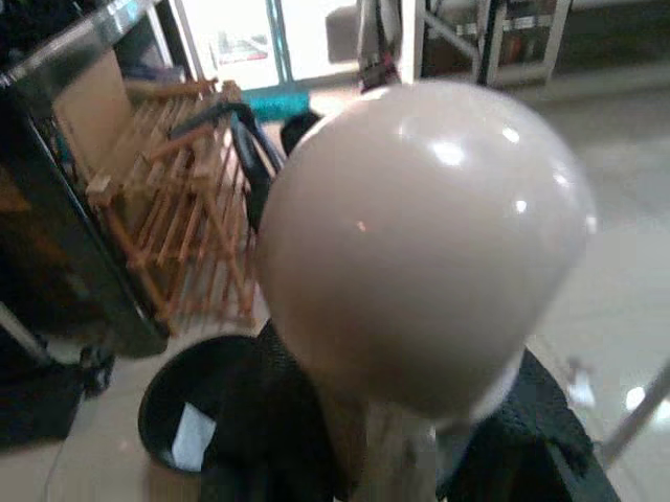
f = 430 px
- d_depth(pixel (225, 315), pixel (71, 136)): 11.2 in
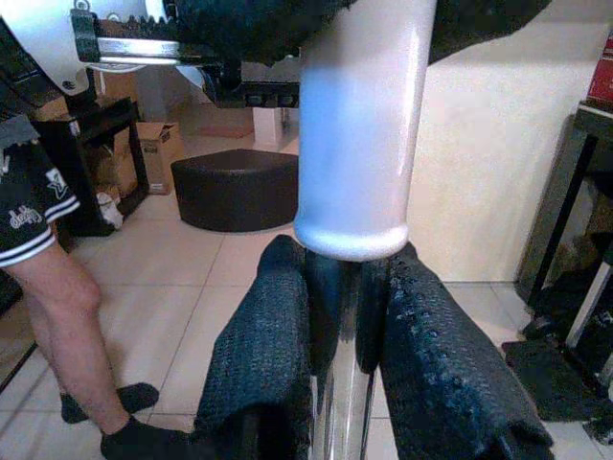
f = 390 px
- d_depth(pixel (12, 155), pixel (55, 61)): 18.7 in
